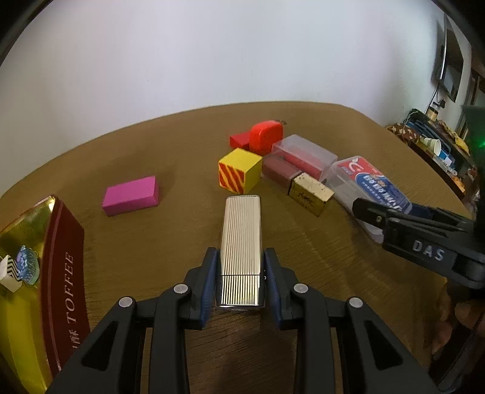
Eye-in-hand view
Which direction, right or left in the image, do you nudge the pink block at (131,195) to move it nearer the yellow striped cube at (239,171)?
(A) left
(B) right
B
With x set to the yellow striped cube at (239,171)'s center column, would img[:, x:] contain the pink block at (131,195)'s center?
(A) no
(B) yes
A
In a nearest-first ordering of the ribbed silver lighter and the red tape measure by distance from the camera, would placing the red tape measure first be correct or wrong?
(A) correct
(B) wrong
B
To stretch a string straight from the camera to one object, which needs the shorter string, the ribbed silver lighter or the red tape measure?
(A) the red tape measure
(B) the ribbed silver lighter
B
